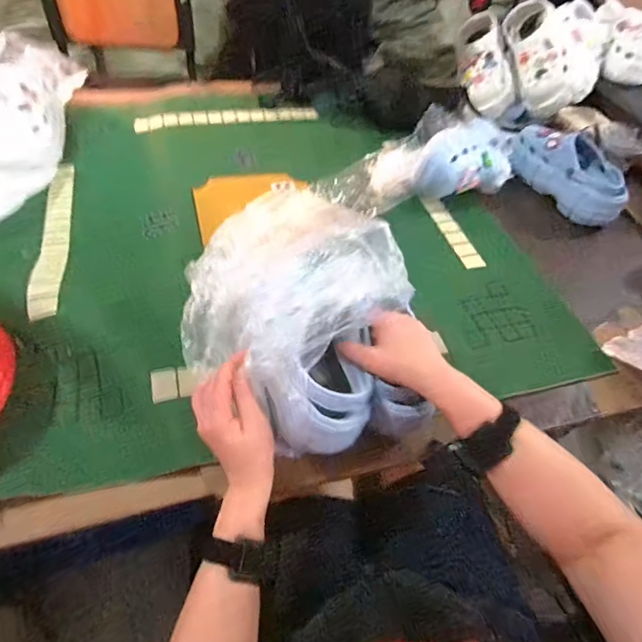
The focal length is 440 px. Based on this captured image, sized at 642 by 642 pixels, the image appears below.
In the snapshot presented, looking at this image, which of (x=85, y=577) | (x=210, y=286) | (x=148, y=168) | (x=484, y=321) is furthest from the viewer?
(x=85, y=577)

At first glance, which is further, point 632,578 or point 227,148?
point 227,148

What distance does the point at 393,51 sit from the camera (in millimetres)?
1520

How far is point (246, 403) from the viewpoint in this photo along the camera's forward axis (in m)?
0.460

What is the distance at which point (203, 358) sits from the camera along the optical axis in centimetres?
53.7

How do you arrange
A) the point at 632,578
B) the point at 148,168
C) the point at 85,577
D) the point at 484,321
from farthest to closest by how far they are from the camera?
the point at 85,577
the point at 148,168
the point at 484,321
the point at 632,578

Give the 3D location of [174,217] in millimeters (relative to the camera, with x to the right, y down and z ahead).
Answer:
(-255, -180, 775)

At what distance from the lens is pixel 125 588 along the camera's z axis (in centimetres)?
102.1

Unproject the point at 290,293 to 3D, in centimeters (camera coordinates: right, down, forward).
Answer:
(-3.4, -3.1, 49.5)

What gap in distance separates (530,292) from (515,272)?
0.155 feet

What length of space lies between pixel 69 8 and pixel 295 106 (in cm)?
197.1

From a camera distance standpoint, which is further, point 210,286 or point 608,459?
point 608,459

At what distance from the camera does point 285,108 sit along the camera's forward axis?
3.480 ft

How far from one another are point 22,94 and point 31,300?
0.469 metres

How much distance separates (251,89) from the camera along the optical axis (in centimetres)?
105.7

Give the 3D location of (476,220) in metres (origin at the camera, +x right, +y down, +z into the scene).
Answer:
(0.300, -0.196, 0.861)

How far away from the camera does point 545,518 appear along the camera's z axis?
1.325ft

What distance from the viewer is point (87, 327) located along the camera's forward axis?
0.599 metres

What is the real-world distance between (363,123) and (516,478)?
2.854 feet

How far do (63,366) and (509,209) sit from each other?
2.995 feet

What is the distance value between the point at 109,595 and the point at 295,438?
0.847 meters

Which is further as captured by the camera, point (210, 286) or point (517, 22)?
point (517, 22)

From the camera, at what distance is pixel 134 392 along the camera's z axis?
21.81 inches
